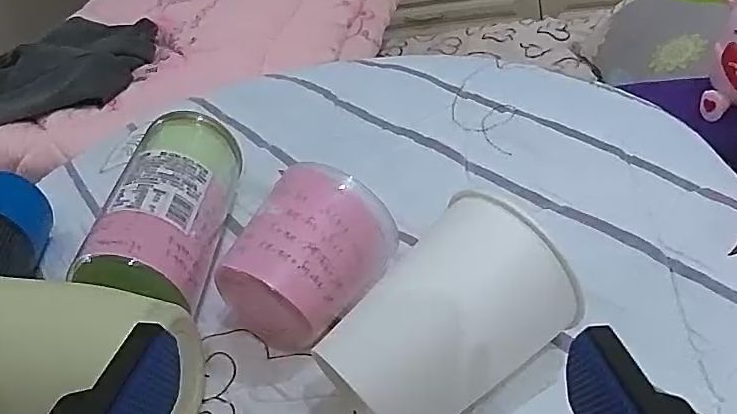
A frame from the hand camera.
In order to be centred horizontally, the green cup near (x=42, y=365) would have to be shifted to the right.
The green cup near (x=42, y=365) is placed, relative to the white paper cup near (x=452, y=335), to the left in this shot.
